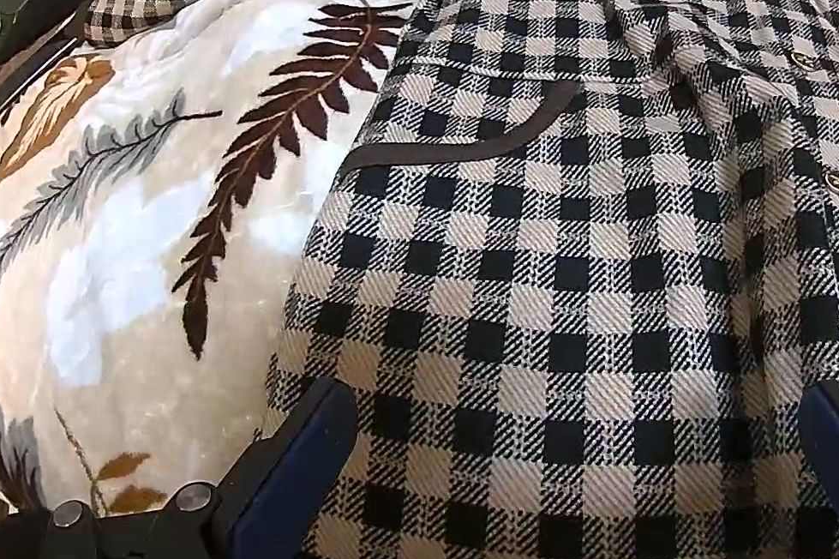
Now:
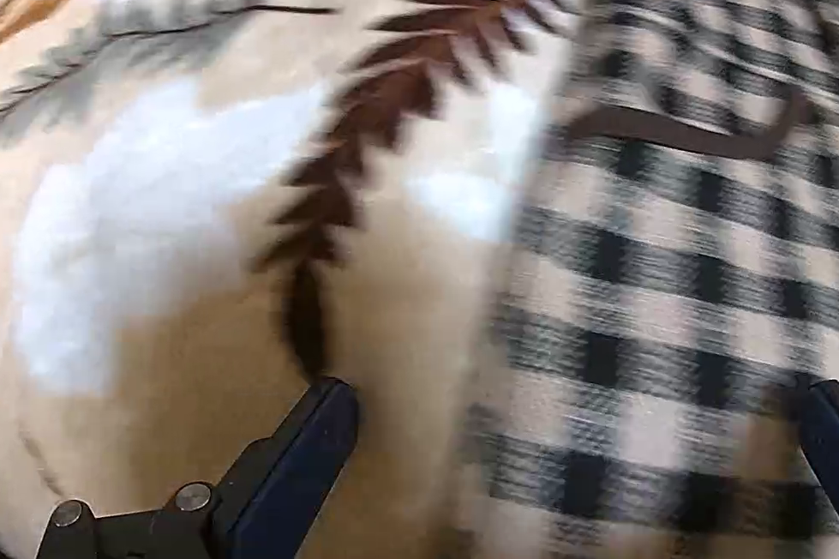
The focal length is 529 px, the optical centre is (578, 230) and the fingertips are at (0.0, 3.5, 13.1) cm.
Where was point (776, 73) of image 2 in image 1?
[545, 73]
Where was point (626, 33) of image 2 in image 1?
[403, 80]
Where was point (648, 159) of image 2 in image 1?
[393, 178]
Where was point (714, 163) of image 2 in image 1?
[455, 168]
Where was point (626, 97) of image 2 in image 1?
[386, 134]
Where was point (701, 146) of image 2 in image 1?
[447, 157]
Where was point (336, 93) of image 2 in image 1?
[218, 173]
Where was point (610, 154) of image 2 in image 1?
[364, 180]
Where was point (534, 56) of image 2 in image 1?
[349, 114]
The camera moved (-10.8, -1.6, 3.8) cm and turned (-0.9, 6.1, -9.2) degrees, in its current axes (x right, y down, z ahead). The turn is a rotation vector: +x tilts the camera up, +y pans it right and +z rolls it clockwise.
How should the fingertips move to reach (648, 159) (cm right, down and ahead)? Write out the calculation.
Match in image 1: (393, 178)
Lens distortion: small
With the camera's turn undone = (393, 178) rotated by (0.9, -6.1, 9.2) degrees = (339, 132)
Parallax in x = 339 − 648 = -309 px
Pixels from centre = 339 − 578 = -239 px
Depth = (focal length × move right − pixels from centre × move ahead) / parallax = (529 × (-10.8) − (-239) × 3.8) / (-309) = (-5713.2 − (-908.2)) / (-309) = -4805 / (-309) = 15.6 cm
Right of the camera = (x − centre x) × depth / focal length = (648 − 578) × 15.6 / 529 = 2.1 cm
Down from the camera = (y − centre y) × depth / focal length = (159 − 230) × 15.6 / 529 = -2.1 cm
Offset = (right, down, depth) − fingertips = (2.1, -2.1, 15.6) − (0.0, 3.5, 13.1) = (2.1, -5.6, 2.5) cm
Is that point where the fingertips would close? no
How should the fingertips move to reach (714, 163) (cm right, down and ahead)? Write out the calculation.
Match in image 1: (455, 168)
Lens distortion: small
With the camera's turn undone = (455, 168) rotated by (0.9, -6.1, 9.2) degrees = (407, 133)
Parallax in x = 407 − 714 = -307 px
Pixels from centre = 407 − 578 = -171 px
Depth = (focal length × move right − pixels from centre × move ahead) / parallax = (529 × (-10.8) − (-171) × 3.8) / (-307) = (-5713.2 − (-649.8)) / (-307) = -5063.4 / (-307) = 16.5 cm
Right of the camera = (x − centre x) × depth / focal length = (714 − 578) × 16.5 / 529 = 4.2 cm
Down from the camera = (y − centre y) × depth / focal length = (163 − 230) × 16.5 / 529 = -2.1 cm
Offset = (right, down, depth) − fingertips = (4.2, -2.1, 16.5) − (0.0, 3.5, 13.1) = (4.2, -5.6, 3.4) cm
Is that point where the fingertips would close? no
